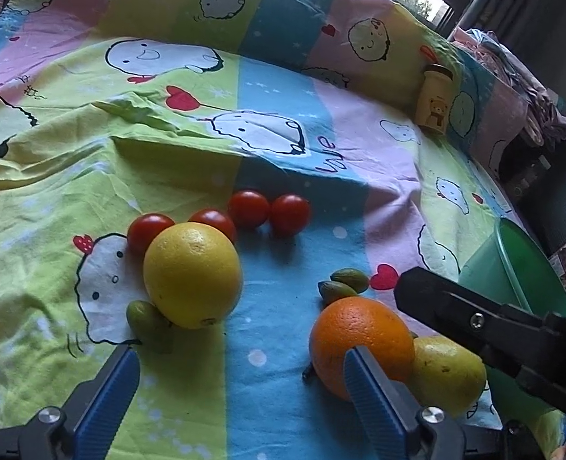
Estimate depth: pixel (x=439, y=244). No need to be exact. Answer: 321 millimetres.
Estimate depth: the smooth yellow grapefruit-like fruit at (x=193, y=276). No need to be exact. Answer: 143 millimetres.
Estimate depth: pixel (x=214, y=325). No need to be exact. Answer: 178 millimetres.
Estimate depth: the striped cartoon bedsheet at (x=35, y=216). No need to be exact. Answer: 155 millimetres.
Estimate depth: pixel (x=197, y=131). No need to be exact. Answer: 269 millimetres.
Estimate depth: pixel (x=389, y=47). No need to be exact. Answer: 532 millimetres.
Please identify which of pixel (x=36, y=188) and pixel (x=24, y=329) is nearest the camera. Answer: Pixel (x=24, y=329).
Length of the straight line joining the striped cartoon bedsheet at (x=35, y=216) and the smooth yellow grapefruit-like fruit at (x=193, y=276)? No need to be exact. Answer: 115 millimetres.
